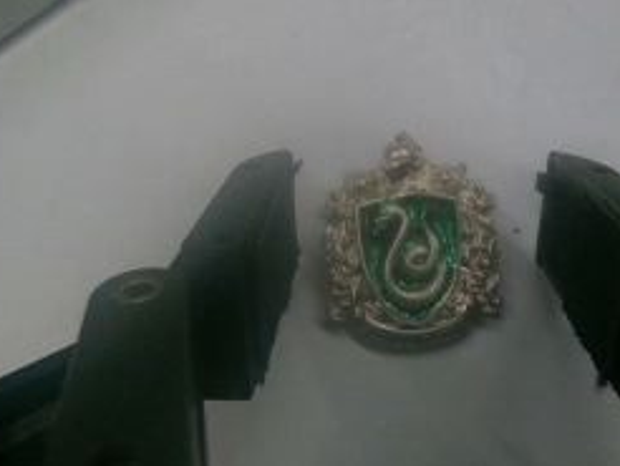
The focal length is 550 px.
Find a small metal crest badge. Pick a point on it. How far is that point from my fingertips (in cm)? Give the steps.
Where the fingertips would meet: at (417, 210), depth ~ 11.2 cm
Small metal crest badge: at (409, 245), depth ~ 9.1 cm
Ahead = object depth - fingertip depth = 9.1 - 11.2 = -2.1 cm
Right of the fingertips ~ -0.3 cm
Down from the fingertips ~ 0.5 cm
Distance = sqrt(ahead**2 + right**2 + down**2) = sqrt((-2.1)**2 + (-0.3)**2 + 0.5**2) = 2.2 cm
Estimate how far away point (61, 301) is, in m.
0.109
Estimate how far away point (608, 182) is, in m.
0.083
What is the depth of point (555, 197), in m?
0.089
